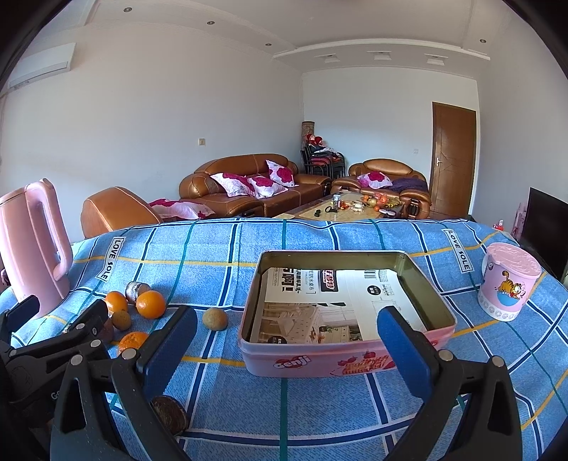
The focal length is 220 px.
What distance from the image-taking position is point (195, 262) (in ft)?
1.03

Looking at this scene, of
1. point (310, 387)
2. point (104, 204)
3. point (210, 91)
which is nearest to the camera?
point (310, 387)

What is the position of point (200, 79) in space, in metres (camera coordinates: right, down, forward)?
(-1.094, -2.105, 2.031)

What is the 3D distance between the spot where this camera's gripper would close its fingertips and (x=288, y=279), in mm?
164

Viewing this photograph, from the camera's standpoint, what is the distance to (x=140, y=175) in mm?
1839

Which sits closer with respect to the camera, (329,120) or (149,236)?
(149,236)

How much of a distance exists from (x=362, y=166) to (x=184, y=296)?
384.9cm

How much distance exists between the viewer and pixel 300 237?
33.3 centimetres

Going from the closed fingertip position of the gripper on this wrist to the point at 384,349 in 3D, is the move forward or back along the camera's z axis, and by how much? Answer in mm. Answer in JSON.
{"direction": "forward", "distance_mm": 19}

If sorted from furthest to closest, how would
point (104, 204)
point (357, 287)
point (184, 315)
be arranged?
point (104, 204) > point (357, 287) > point (184, 315)

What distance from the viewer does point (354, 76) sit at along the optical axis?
321.7cm

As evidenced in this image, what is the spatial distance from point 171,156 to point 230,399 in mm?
2595

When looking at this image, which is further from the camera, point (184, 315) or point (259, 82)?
point (259, 82)

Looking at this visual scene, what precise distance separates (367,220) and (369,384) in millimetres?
280

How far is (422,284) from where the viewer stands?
224 millimetres

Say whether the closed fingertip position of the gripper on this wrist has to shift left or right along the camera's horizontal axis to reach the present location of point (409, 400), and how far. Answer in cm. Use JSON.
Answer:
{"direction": "right", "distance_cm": 10.6}

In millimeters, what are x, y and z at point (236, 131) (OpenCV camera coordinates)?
(-721, -1623, 2774)

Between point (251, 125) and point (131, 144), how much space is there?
188.0cm

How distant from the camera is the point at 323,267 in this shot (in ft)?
0.96

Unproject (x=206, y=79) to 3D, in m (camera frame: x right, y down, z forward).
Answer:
(-1.039, -2.149, 2.098)

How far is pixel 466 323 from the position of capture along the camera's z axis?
0.630 ft

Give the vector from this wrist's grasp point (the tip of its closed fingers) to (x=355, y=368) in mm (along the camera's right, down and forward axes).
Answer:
(59, 72, 32)

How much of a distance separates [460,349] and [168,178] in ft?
8.72

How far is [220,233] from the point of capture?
1.114 feet

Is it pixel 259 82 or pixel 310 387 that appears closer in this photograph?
pixel 310 387

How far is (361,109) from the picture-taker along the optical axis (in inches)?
135.42

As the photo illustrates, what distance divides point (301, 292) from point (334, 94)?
15.101ft
